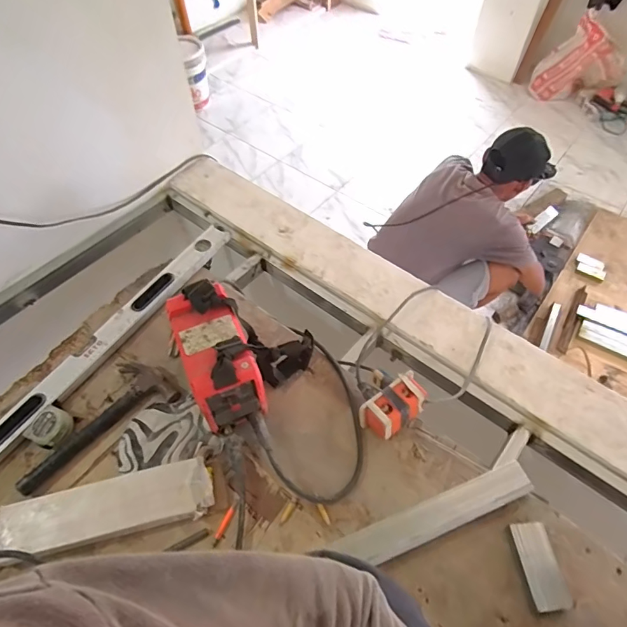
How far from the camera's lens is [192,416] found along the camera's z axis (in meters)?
0.765

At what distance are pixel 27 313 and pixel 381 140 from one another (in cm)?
193.3

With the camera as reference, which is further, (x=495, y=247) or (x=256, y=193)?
(x=495, y=247)

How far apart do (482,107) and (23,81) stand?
2.387 m

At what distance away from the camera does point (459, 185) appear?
132.6 cm

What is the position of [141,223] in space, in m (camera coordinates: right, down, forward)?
(-0.447, -0.234, 1.130)

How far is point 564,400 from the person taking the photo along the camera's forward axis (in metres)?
0.790

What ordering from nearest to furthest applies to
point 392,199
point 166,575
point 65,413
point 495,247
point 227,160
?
point 166,575 → point 65,413 → point 495,247 → point 392,199 → point 227,160

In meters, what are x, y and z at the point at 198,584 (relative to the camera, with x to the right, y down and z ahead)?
(-0.055, 0.131, 0.210)

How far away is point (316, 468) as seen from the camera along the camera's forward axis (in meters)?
0.725

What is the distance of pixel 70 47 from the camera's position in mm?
867

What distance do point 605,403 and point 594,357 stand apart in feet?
3.085

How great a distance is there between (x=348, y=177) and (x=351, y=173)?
0.076 feet

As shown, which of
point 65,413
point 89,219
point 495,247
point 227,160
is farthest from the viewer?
point 227,160

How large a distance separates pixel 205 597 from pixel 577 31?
2.909 m

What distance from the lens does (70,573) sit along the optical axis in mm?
178

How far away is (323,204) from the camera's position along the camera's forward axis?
2114mm

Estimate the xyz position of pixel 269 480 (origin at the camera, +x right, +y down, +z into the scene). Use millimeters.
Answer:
(-72, 275, 717)

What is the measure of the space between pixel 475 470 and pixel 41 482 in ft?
2.349

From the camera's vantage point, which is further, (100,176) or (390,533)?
(100,176)

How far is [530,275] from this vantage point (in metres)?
1.357

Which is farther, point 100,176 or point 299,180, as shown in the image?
point 299,180

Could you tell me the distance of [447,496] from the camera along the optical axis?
67.0 cm
